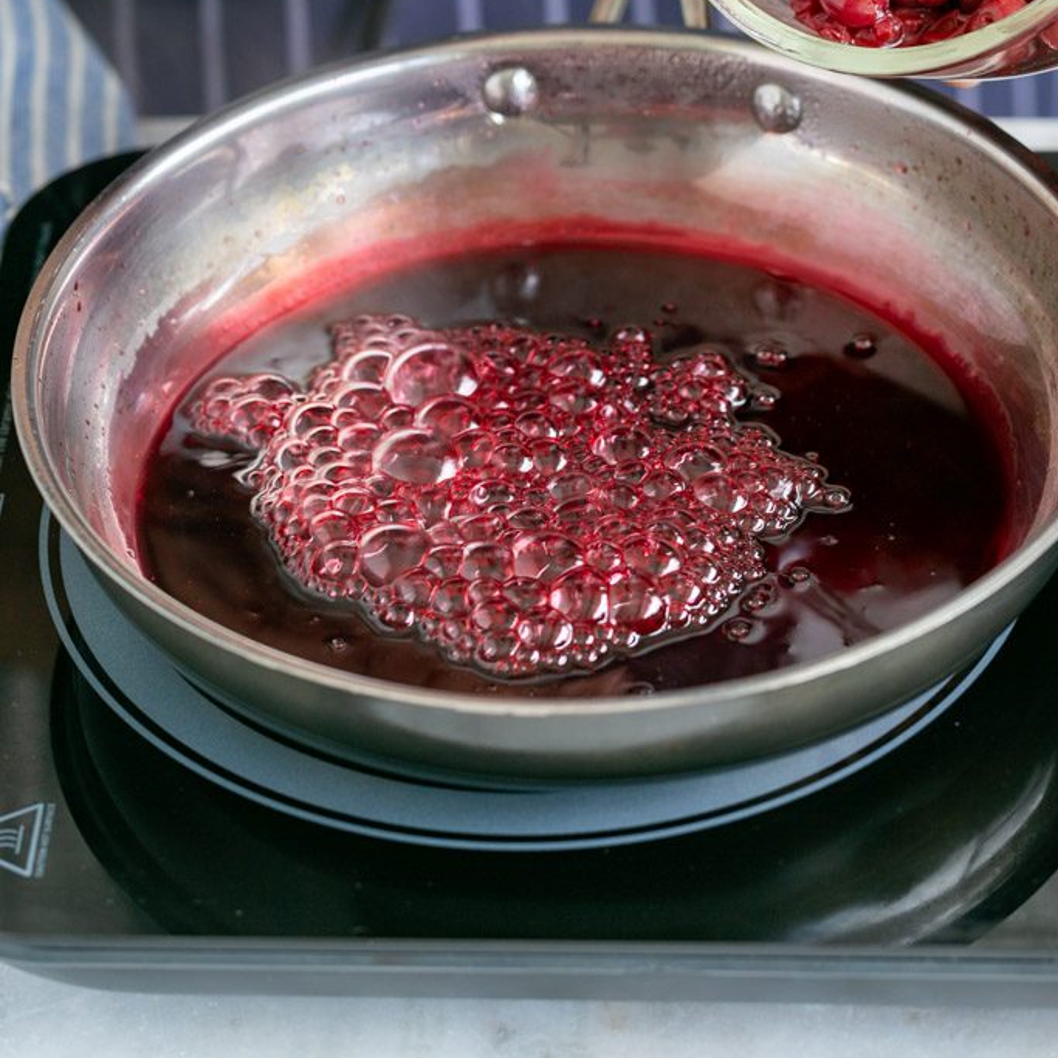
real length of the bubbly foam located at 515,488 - 149mm
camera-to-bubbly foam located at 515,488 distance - 637mm
